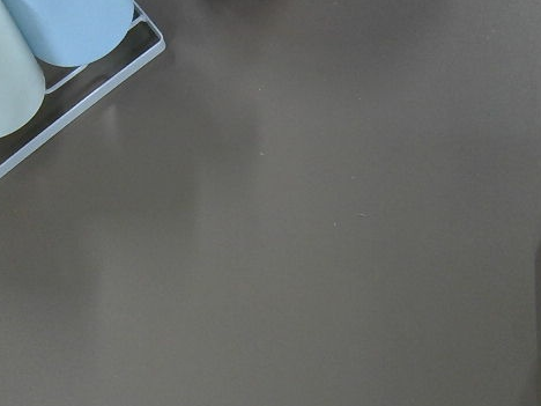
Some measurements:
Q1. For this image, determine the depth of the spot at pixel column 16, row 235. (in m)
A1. Around 0.402 m.

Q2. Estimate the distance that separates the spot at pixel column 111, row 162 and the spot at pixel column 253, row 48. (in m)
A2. roughly 0.145 m

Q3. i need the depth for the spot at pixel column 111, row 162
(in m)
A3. Estimated at 0.415 m.

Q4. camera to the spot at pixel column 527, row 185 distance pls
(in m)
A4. About 0.423 m from the camera.

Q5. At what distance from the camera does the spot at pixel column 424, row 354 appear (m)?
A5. Approximately 0.398 m.

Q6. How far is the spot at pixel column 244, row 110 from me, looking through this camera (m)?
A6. The depth is 0.426 m.

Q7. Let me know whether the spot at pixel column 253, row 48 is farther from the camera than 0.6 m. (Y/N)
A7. N

